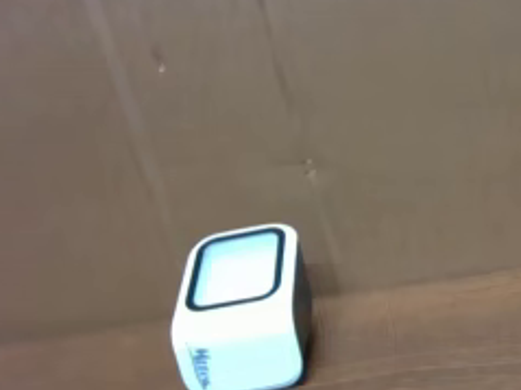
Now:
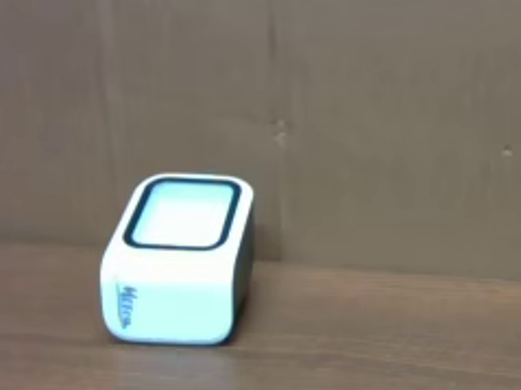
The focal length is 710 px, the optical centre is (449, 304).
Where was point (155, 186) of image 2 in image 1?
[206, 249]
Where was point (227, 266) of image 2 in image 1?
[286, 309]
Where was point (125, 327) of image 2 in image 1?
[205, 388]
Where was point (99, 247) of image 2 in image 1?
[167, 317]
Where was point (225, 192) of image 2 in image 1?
[271, 240]
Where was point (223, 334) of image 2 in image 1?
[296, 375]
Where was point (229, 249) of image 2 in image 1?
[285, 292]
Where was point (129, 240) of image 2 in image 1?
[192, 305]
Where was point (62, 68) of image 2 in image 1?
[101, 160]
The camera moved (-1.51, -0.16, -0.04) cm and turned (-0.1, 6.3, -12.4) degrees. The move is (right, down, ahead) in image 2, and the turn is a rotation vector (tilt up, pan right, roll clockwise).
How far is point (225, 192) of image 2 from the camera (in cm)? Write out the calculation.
Match in image 1: (271, 240)
Lens distortion: small
With the camera's turn undone = (271, 240) rotated by (0.1, -6.3, 12.4) degrees = (205, 190)
Disparity in x = 205 - 225 = -20 px
Pixels from centre = 205 - 449 = -244 px
Depth = (focal length * move right - pixels from centre * move ahead) / disparity = (710 * (-1.51) - (-244) * (-0.04)) / (-20) = (-1072.1 - 9.76) / (-20) = -1081.86 / (-20) = 54.1 cm
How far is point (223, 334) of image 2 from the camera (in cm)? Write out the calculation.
Match in image 1: (296, 375)
Lens distortion: small
With the camera's turn undone = (296, 375) rotated by (0.1, -6.3, 12.4) degrees = (201, 332)
Disparity in x = 201 - 223 = -22 px
Pixels from centre = 201 - 449 = -248 px
Depth = (focal length * move right - pixels from centre * move ahead) / disparity = (710 * (-1.51) - (-248) * (-0.04)) / (-22) = (-1072.1 - 9.92) / (-22) = -1082.02 / (-22) = 49.2 cm
